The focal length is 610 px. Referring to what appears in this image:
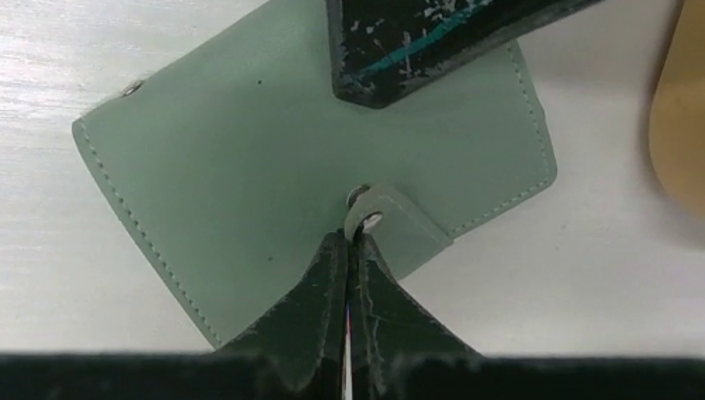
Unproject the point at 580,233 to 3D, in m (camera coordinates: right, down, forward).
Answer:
(0.075, 0.011, 0.201)

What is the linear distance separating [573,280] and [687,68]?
0.077 metres

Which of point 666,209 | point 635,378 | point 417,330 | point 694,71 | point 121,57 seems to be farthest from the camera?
point 666,209

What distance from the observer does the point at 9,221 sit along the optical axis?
0.485 feet

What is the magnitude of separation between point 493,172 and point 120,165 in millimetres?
94

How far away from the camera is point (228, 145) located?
0.147m

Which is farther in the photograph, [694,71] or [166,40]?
[694,71]

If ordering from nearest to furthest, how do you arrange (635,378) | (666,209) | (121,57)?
(635,378) < (121,57) < (666,209)

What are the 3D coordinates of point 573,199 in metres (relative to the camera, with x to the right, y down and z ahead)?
(0.071, 0.000, 0.195)

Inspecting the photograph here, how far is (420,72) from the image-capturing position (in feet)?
0.394

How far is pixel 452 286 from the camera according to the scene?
0.635 feet

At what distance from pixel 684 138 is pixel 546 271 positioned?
0.059 meters

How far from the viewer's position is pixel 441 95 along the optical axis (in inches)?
5.92

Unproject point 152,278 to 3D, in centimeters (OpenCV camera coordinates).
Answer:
(-5.3, 2.1, 16.4)

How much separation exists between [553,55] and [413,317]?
112mm

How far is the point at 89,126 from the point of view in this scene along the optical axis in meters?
0.142

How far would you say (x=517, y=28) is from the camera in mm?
102

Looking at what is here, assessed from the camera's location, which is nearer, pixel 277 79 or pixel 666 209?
pixel 277 79

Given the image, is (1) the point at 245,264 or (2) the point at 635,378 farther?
(1) the point at 245,264

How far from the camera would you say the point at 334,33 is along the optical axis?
0.121 meters

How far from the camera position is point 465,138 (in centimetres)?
15.5

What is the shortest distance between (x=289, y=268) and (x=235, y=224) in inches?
0.73

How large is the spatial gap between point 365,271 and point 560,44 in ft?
0.334
